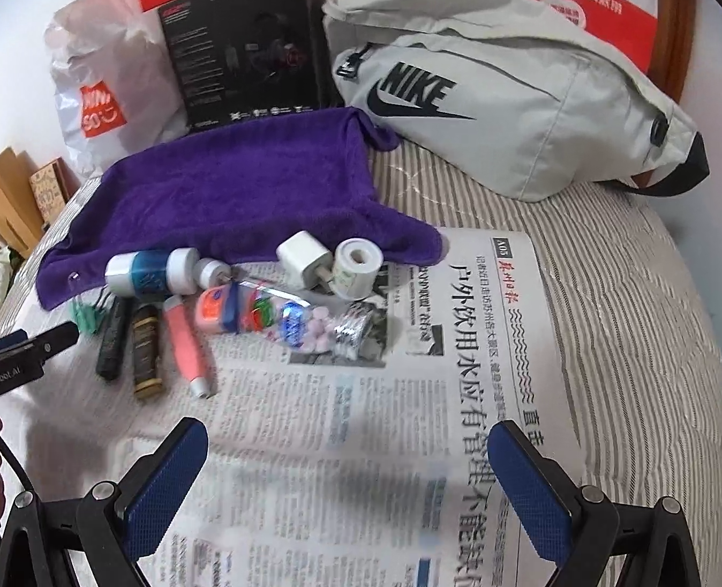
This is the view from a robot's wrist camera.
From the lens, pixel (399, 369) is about 191 mm away.
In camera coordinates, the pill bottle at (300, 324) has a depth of 183 mm.
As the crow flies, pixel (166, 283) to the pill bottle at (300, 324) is 114 mm.
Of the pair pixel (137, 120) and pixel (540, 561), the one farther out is pixel (137, 120).
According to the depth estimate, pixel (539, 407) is 169 mm from the camera.
